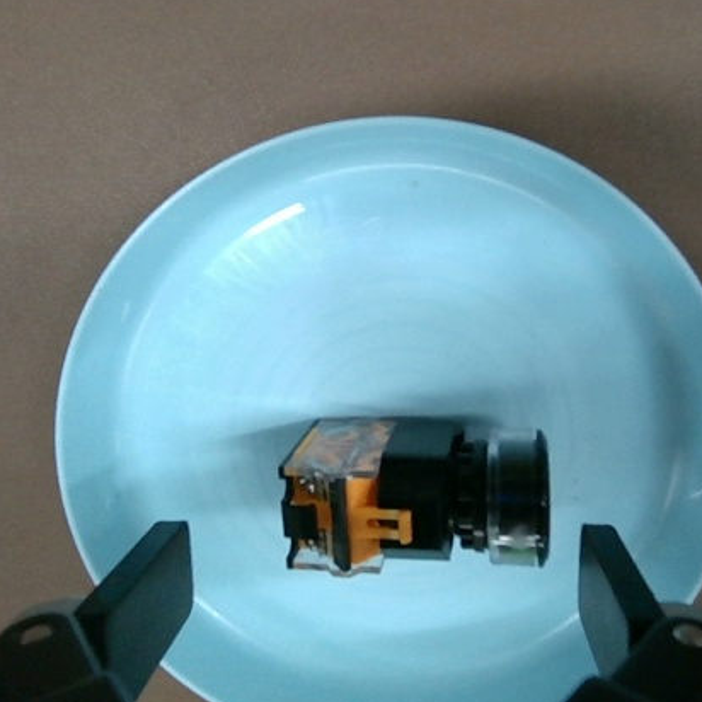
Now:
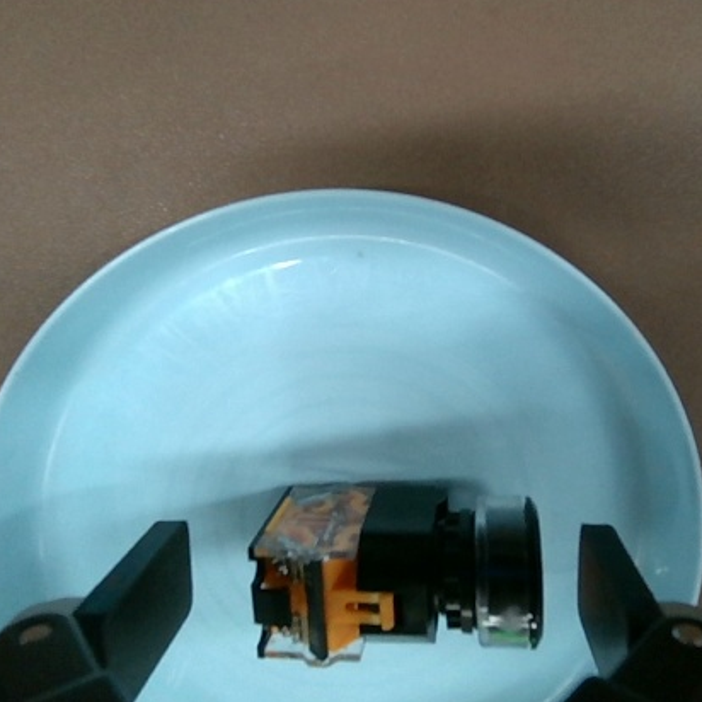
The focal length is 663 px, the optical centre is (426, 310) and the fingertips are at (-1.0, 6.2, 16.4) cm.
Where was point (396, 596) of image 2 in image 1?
[413, 514]
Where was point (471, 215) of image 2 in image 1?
[526, 144]
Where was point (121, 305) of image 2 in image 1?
[192, 230]
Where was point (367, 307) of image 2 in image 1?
[420, 235]
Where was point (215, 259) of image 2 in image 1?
[277, 187]
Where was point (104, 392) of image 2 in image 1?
[175, 313]
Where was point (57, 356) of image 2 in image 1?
[134, 278]
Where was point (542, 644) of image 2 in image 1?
[549, 564]
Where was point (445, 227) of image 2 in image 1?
[500, 159]
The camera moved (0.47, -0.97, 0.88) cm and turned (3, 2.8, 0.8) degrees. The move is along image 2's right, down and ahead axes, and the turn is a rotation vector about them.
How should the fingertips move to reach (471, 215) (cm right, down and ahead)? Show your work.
In image 1: (526, 144)
Lens distortion: small
Without the rotation = (526, 144) rotated by (-3, -2.8, -0.8) degrees = (490, 180)
Disparity in y = 180 - 215 = -35 px
Pixels from centre = 180 - 310 = -130 px
Depth = (focal length * move down - pixels from centre * move ahead) / disparity = (663 * (-0.97) - (-130) * 0.88) / (-35) = (-643.11 - (-114.4)) / (-35) = -528.71 / (-35) = 15.1 cm
Right of the camera = (x - centre x) * depth / focal length = (471 - 426) * 15.1 / 663 = 1.0 cm
Down from the camera = (y - centre y) * depth / focal length = (215 - 310) * 15.1 / 663 = -2.2 cm
Offset = (right, down, depth) - fingertips = (1.0, -2.2, 15.1) - (-1.0, 6.2, 16.4) = (2.0, -8.4, -1.3) cm
Between the fingers? no
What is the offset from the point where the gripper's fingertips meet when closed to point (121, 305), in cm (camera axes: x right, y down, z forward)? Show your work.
In image 1: (192, 230)
Lens distortion: small
Without the rotation = (192, 230) rotated by (-3, -2.8, -0.8) degrees = (155, 267)
Disparity in y = 267 - 305 = -38 px
Pixels from centre = 267 - 310 = -43 px
Depth = (focal length * move down - pixels from centre * move ahead) / disparity = (663 * (-0.97) - (-43) * 0.88) / (-38) = (-643.11 - (-37.84)) / (-38) = -605.27 / (-38) = 15.9 cm
Right of the camera = (x - centre x) * depth / focal length = (121 - 426) * 15.9 / 663 = -7.3 cm
Down from the camera = (y - centre y) * depth / focal length = (305 - 310) * 15.9 / 663 = -0.1 cm
Offset = (right, down, depth) - fingertips = (-7.3, -0.1, 15.9) - (-1.0, 6.2, 16.4) = (-6.3, -6.3, -0.5) cm
Between the fingers? no
